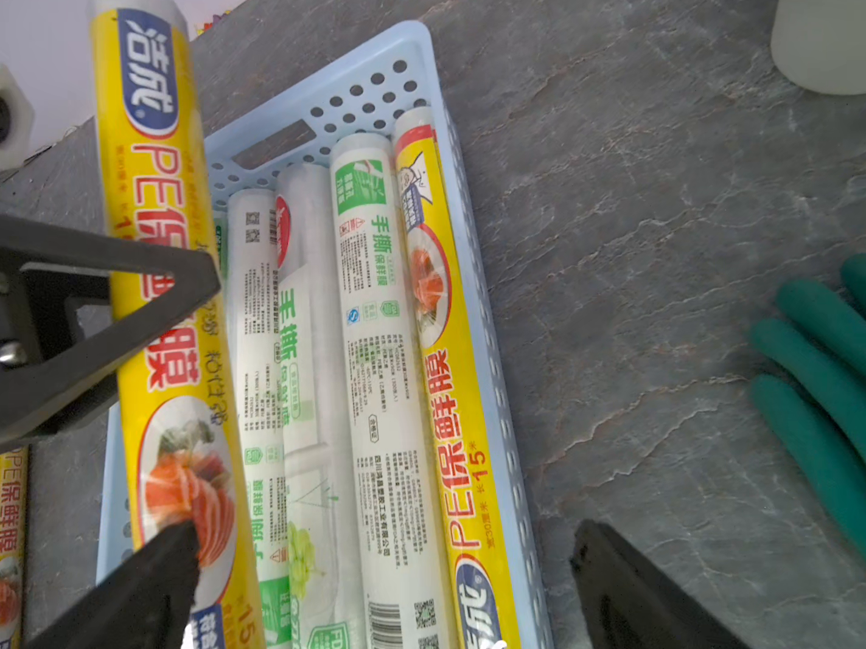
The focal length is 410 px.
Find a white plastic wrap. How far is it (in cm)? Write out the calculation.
Position in the image: (371, 369)
Edge pixels: (350, 420), (426, 410)
Size in pixels = sqrt((426 - 350)**2 + (420 - 410)**2) = 77 px
Actual size ~ 4.2 cm
Depth = focal length * actual size / size in pixels = 410 * 4.2 / 77 = 22.4 cm
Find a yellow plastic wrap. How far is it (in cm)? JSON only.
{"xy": [173, 369], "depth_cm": 14.2}
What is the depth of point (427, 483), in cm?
21.3
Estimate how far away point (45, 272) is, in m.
0.135
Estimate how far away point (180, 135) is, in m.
0.166
